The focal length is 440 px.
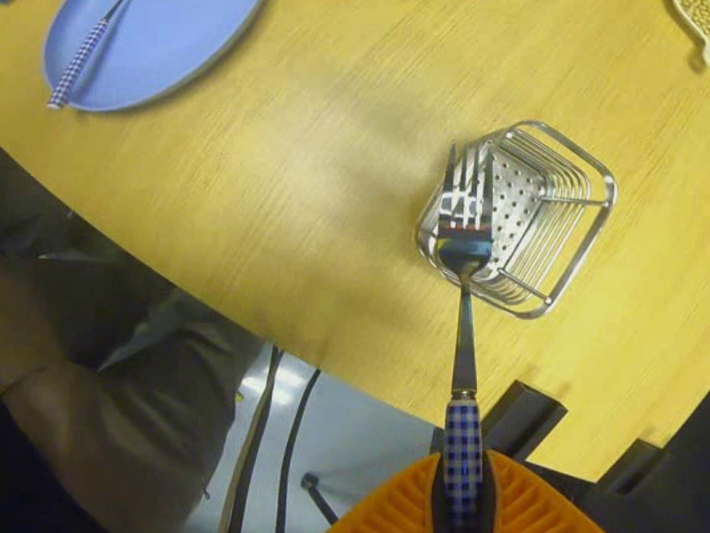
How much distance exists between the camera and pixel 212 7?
27.7 centimetres

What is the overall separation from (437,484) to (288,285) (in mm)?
232

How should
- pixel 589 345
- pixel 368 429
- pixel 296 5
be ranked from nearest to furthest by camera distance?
pixel 296 5 → pixel 589 345 → pixel 368 429

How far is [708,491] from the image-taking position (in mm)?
363

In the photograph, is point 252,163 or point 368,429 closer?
point 252,163

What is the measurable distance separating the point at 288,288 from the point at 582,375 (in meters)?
0.261

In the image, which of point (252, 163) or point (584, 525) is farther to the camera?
point (252, 163)

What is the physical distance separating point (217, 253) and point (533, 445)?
31.9 centimetres

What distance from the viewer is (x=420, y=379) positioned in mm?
331

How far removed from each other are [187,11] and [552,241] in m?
0.370

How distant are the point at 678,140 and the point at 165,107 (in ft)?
1.416

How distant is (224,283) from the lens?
32.5 cm

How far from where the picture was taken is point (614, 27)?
27.5cm

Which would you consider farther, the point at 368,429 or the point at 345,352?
the point at 368,429

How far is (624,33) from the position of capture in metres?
0.275

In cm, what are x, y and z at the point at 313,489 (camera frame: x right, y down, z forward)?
(-16.9, 77.4, 118.6)

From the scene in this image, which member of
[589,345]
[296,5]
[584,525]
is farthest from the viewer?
[589,345]

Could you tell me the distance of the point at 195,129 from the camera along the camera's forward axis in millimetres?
307

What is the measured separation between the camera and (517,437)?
33.2cm

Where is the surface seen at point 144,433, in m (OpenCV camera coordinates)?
(-0.236, 0.191, 0.394)

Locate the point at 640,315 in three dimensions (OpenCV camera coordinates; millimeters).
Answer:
(245, 48, 319)

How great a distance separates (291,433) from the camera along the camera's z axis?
119.0cm

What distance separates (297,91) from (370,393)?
0.270m
